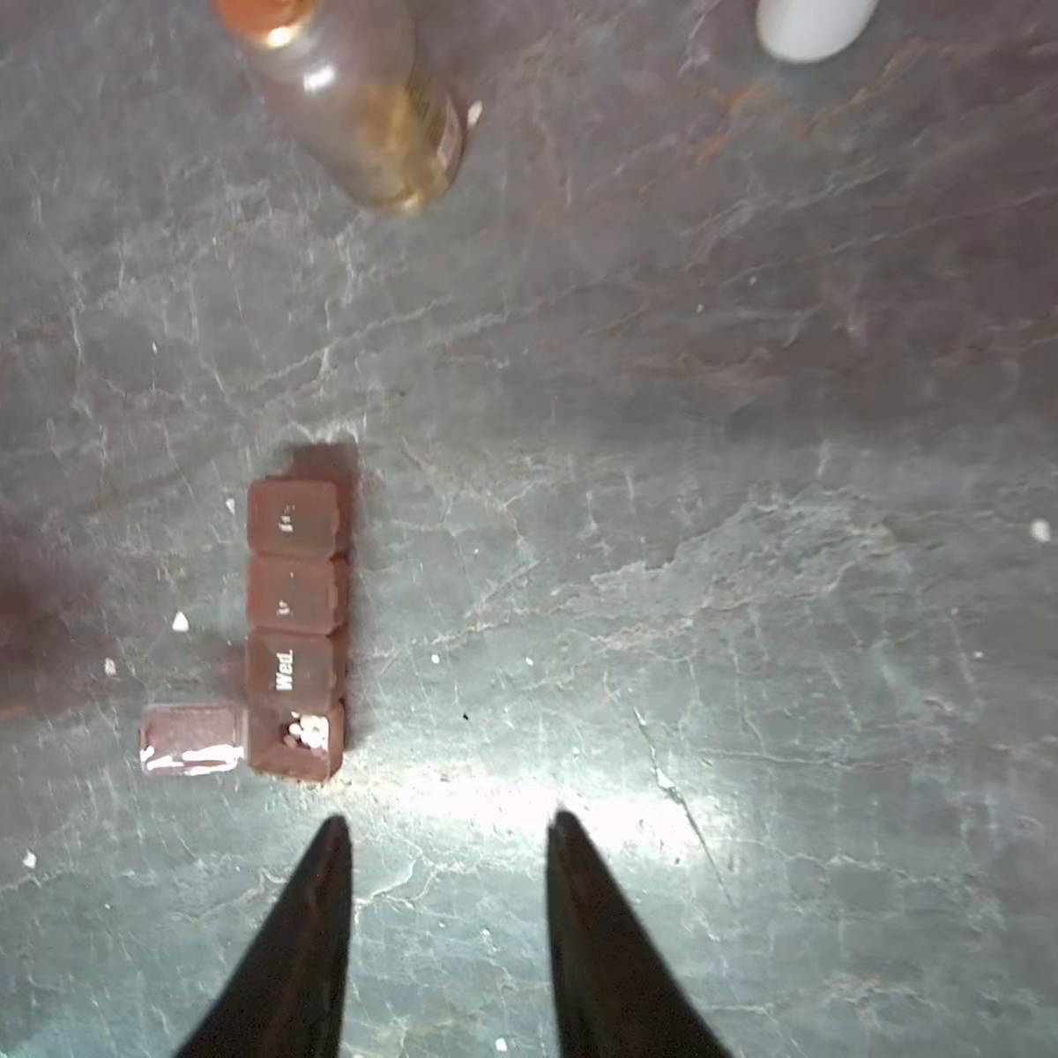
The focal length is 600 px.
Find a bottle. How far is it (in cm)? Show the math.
Location: (342, 71)
Edges: (284, 123), (421, 51)
Size in pixels = sqrt((421 - 284)^2 + (123 - 51)^2) = 155 px
True size ≈ 4.6 cm
Depth = focal length * true size / size in pixels = 600 * 4.6 / 155 = 17.8 cm
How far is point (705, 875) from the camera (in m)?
0.216
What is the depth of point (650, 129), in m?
0.213
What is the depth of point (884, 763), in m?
0.199
